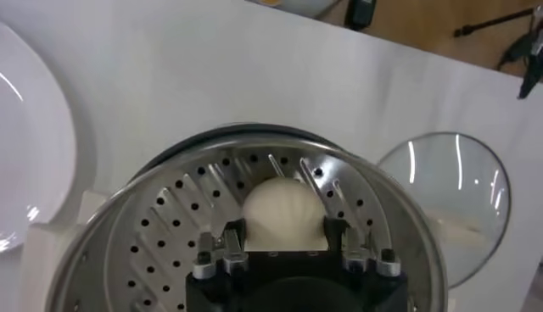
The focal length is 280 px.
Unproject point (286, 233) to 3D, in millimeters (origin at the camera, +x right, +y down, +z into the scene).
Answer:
(10, 57, 220)

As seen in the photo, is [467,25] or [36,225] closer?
[36,225]

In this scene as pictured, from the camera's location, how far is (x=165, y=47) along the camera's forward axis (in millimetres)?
352

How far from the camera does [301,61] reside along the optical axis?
0.380m

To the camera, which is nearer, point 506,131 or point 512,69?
point 506,131

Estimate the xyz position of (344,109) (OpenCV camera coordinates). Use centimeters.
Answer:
(10.1, -7.4, 40.2)

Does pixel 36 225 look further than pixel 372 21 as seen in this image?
No

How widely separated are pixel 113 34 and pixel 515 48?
1.586 metres

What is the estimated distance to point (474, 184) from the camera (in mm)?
461

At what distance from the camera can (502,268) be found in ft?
1.674

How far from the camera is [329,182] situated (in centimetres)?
26.6

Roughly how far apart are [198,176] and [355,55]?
28.1cm

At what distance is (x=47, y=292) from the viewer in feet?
0.588

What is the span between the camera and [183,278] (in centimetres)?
26.9

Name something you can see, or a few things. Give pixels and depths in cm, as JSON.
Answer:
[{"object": "small cream-white round bun", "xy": [282, 214], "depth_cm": 22.6}, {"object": "shiny round steel steamer", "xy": [178, 222], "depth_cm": 25.7}]

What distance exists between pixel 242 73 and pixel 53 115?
0.235 meters

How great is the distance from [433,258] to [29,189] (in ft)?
1.512

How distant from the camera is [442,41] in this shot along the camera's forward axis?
117.6 centimetres
